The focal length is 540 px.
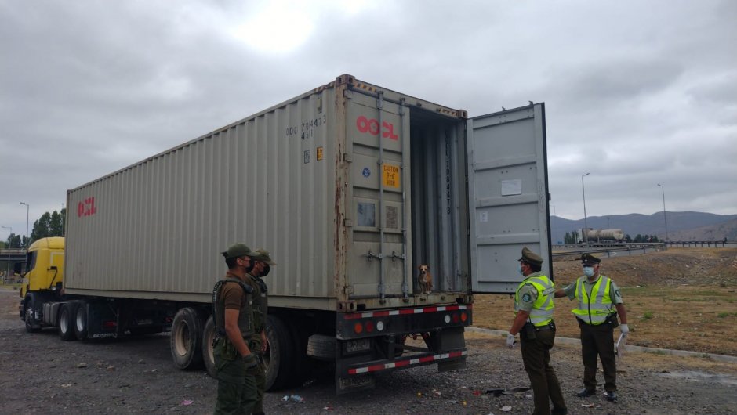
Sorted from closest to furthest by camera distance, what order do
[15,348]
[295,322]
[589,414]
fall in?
[589,414]
[295,322]
[15,348]

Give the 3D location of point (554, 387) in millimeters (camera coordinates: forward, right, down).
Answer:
(5293, 1830, 1776)

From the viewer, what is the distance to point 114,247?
1097cm

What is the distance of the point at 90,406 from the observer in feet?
20.5

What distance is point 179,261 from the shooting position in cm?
877

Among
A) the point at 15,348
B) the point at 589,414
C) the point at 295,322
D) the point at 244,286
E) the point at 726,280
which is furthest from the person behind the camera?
the point at 726,280

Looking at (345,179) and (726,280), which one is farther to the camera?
(726,280)

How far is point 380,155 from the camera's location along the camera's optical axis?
6250 millimetres

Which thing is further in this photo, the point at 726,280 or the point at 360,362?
the point at 726,280

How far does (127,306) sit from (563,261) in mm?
27969

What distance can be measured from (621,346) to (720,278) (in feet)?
90.1

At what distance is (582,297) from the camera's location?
641 cm

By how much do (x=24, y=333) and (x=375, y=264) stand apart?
1260 cm

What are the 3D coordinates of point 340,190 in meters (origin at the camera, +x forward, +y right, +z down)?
(5.85, -0.30, -0.18)

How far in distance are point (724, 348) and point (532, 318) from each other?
6.31 meters

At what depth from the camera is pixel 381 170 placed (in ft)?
20.6

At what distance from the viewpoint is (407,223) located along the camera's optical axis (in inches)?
255

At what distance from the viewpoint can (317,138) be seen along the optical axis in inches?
249

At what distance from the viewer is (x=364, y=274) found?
19.7ft

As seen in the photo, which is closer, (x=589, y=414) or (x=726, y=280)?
(x=589, y=414)

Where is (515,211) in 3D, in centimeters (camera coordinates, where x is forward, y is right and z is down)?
(695, 190, 5)

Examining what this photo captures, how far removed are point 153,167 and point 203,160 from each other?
1.92 metres

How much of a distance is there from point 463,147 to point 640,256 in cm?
3340
